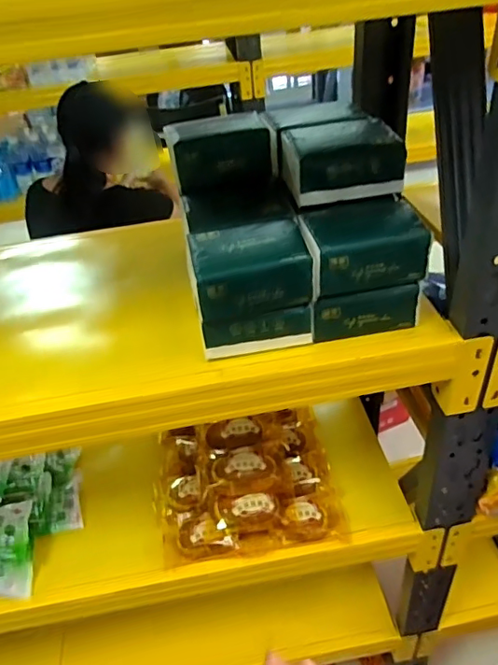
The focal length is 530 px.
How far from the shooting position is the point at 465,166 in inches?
22.44

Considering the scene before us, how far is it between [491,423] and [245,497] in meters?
0.357

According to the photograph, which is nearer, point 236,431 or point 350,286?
point 350,286

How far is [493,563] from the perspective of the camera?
1.095m

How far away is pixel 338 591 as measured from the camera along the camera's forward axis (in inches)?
47.51

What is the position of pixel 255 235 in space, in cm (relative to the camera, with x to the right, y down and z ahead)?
(0.7, -9.8, 54.1)

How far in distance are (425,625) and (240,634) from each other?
418mm

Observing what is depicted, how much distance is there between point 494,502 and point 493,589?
415 mm

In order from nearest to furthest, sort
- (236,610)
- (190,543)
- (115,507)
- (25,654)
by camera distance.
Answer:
(190,543) → (115,507) → (25,654) → (236,610)

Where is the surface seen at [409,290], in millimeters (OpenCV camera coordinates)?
(172, -44, 567)

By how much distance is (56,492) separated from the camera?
87.2cm

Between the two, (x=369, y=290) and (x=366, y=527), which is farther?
(x=366, y=527)

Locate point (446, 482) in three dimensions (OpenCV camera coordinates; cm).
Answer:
(27.3, 20.7, 73.3)

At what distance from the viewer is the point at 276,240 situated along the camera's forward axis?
531mm

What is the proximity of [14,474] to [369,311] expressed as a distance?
2.057ft

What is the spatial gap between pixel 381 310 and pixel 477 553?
78.8 centimetres

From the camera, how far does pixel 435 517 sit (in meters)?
0.785

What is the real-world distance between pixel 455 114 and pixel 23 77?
1538 mm

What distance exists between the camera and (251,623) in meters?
1.198

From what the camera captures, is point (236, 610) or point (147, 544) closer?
point (147, 544)

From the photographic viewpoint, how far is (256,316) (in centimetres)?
54.9

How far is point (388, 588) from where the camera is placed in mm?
1293

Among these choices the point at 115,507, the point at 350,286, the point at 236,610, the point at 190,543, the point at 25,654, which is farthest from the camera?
the point at 236,610
